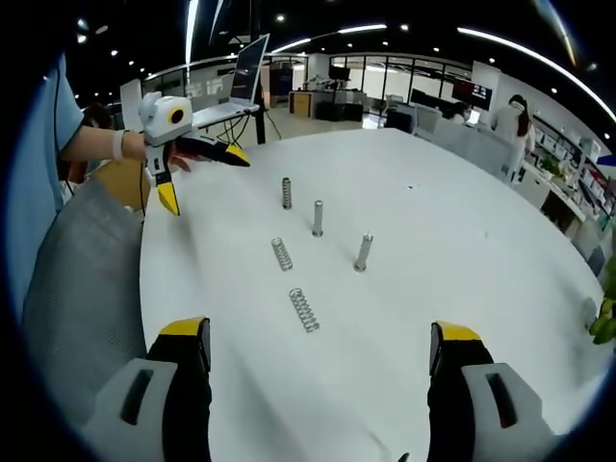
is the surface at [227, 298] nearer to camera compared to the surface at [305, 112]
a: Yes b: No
a
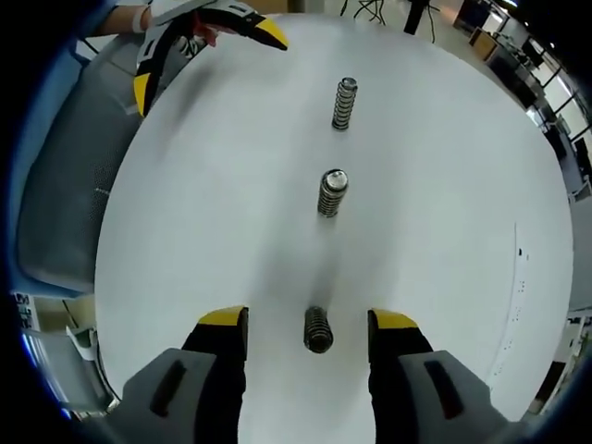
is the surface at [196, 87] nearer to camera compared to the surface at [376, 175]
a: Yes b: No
b
